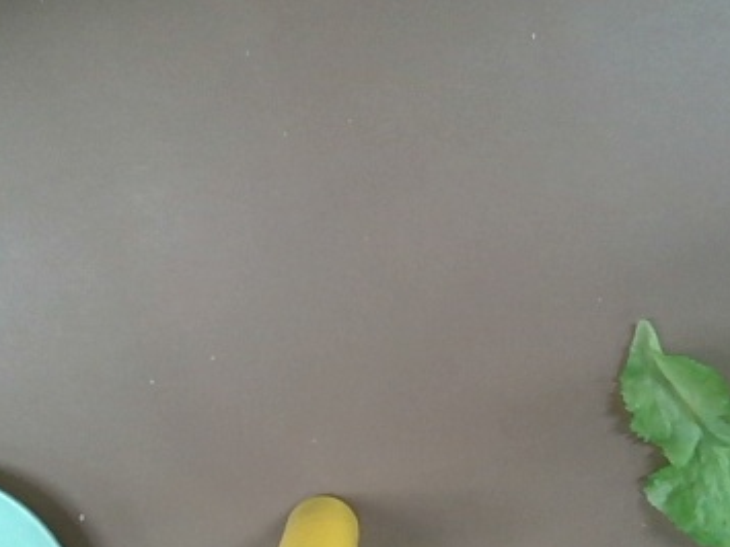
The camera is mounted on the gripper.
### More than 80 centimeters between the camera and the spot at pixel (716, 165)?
No.

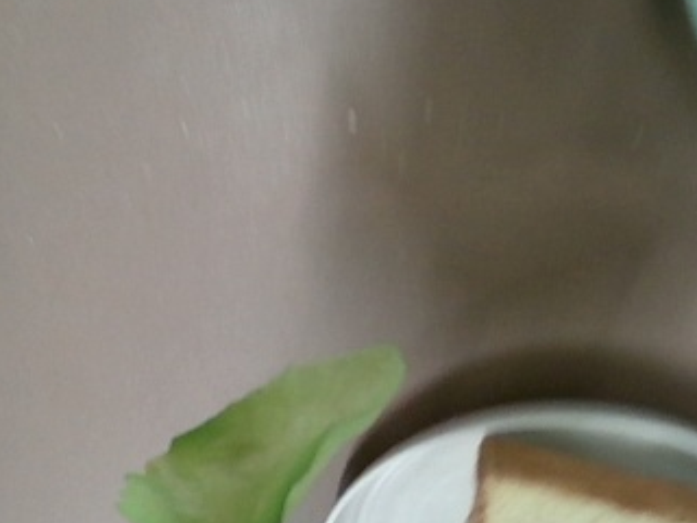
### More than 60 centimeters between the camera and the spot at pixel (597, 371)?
No.

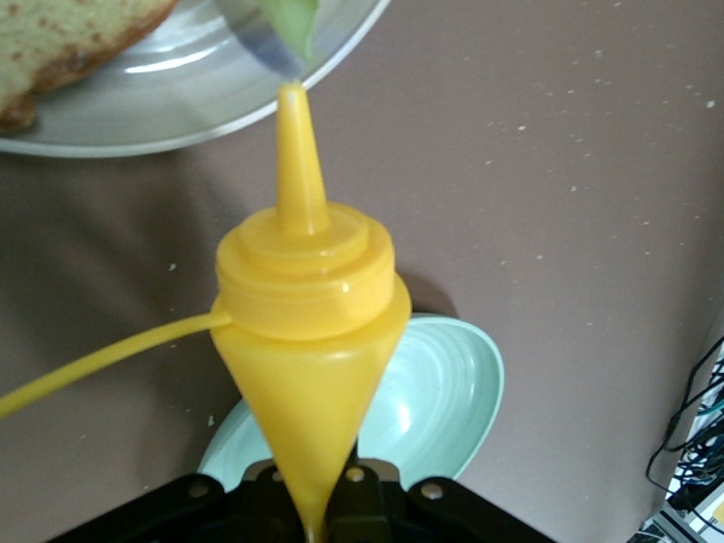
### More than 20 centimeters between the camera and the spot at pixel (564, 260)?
Yes.

